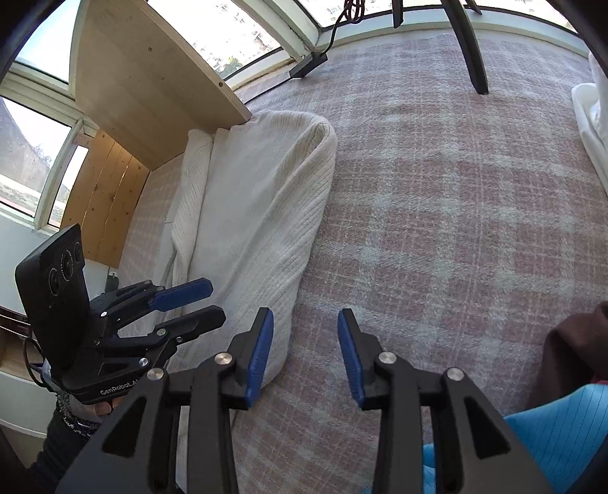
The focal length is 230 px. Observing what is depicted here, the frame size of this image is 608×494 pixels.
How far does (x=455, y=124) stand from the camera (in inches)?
5.26

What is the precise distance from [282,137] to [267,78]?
21.8 centimetres

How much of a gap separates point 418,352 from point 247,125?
0.338m

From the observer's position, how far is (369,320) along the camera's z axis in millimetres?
141

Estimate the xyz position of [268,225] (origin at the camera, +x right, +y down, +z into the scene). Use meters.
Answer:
(-0.032, -0.024, 0.198)

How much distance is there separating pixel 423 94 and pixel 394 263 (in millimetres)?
160

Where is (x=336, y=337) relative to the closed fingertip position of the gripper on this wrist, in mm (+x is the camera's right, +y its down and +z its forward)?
(19, 20, 22)

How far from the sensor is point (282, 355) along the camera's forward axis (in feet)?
0.538

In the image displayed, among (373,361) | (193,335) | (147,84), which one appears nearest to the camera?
(373,361)

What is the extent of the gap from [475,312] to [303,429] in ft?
0.471

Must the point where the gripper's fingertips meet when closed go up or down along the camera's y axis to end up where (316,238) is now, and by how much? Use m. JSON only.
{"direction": "up", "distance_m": 0.048}

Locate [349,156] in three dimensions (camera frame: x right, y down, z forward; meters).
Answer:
(0.037, -0.082, 0.185)

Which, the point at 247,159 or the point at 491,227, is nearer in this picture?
the point at 491,227

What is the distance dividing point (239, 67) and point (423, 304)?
20.56 inches

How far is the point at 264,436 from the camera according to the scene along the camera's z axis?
157 mm

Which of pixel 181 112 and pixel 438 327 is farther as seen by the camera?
pixel 181 112

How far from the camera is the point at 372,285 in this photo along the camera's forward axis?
0.481ft

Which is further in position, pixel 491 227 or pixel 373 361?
pixel 491 227

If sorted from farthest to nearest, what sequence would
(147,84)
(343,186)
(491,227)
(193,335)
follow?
(147,84), (343,186), (193,335), (491,227)

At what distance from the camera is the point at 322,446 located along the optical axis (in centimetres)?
12.6

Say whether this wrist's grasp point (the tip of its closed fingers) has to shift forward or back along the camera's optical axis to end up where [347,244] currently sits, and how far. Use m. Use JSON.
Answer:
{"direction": "forward", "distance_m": 0.036}

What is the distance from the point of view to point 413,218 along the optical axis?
0.465ft

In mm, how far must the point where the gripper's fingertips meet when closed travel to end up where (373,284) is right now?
49

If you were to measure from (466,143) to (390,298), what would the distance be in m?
0.125

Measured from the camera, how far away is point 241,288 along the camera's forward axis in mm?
196

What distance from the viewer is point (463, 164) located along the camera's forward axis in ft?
0.414

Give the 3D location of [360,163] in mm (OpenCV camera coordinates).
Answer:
(44, -73, 177)
